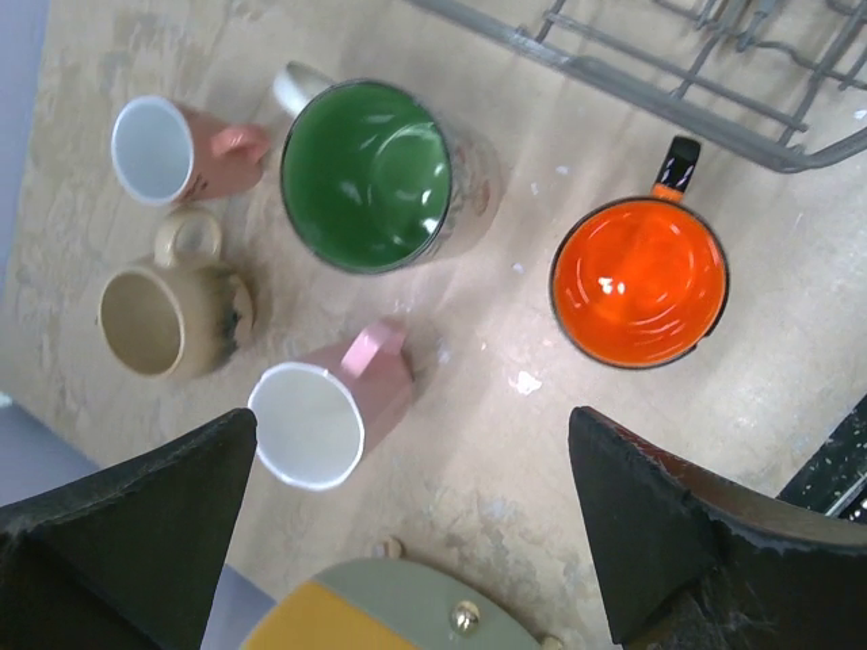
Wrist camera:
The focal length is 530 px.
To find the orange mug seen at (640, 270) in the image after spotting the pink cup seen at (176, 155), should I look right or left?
right
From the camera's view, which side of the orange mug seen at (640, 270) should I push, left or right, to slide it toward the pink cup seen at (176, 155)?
right
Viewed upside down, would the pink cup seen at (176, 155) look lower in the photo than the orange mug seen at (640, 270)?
yes
